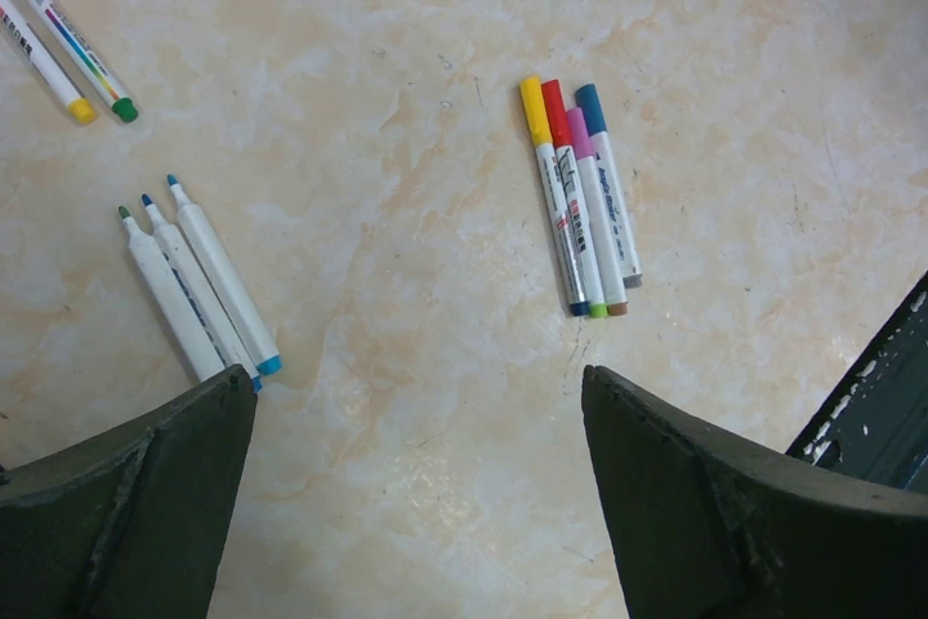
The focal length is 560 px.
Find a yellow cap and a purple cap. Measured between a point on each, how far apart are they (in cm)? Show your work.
Yellow cap: at (531, 84), depth ~ 31.6 cm
Purple cap: at (580, 141), depth ~ 31.9 cm
Difference in the image plane ~ 4.3 cm
Depth difference = 31.9 - 31.6 = 0.3 cm
Straight-line distance = sqrt(difference in the image plane**2 + depth difference**2) = sqrt(4.3**2 + 0.3**2) = 4.3 cm
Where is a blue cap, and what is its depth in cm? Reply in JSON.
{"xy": [588, 102], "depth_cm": 32.6}
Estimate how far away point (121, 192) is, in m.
0.28
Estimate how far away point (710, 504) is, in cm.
8.3
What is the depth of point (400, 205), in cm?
30.4
